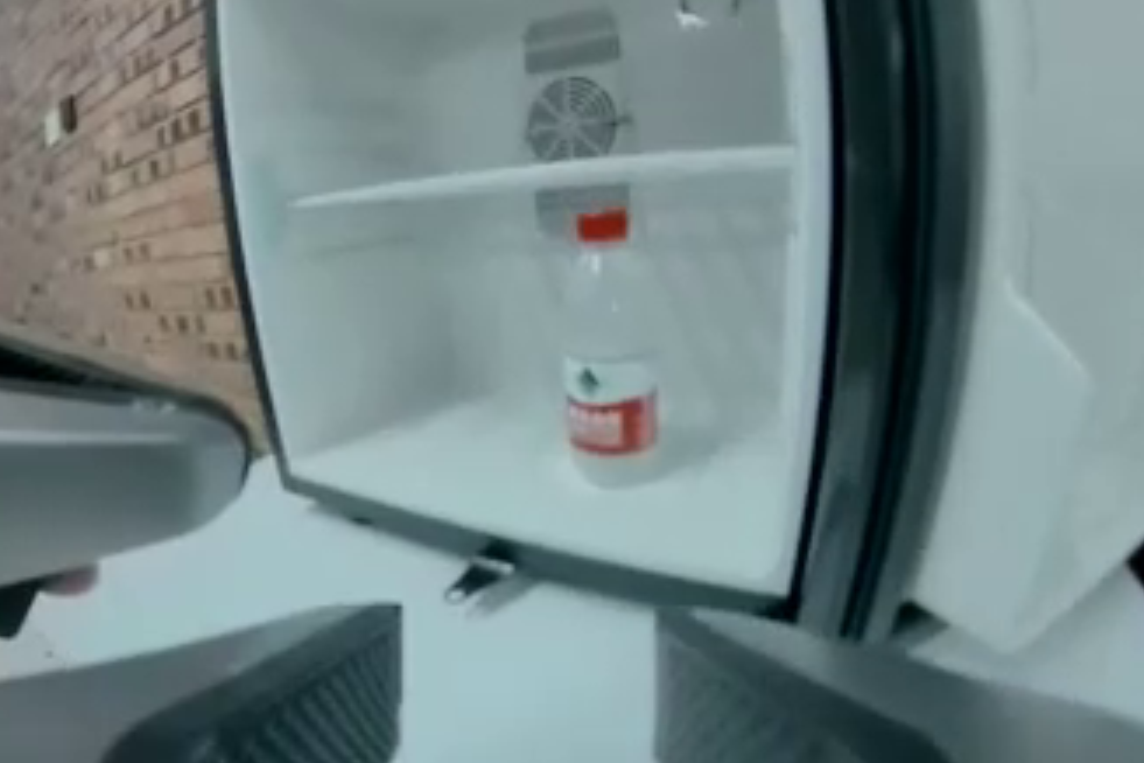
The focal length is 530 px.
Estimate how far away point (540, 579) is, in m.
0.347
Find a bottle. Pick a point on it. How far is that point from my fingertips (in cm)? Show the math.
Where the fingertips would meet: pixel (488, 607), depth: about 10.7 cm
Bottle: pixel (610, 411), depth: about 32.4 cm
Forward = object depth - fingertip depth = 32.4 - 10.7 = 21.7 cm
Right of the fingertips: about 6.2 cm
Down from the fingertips: about -2.1 cm
Straight-line distance = sqrt(forward^2 + right^2 + down^2) = sqrt(21.7^2 + 6.2^2 + (-2.1)^2) = 22.7 cm
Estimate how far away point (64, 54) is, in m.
1.123
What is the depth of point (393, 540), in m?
0.403
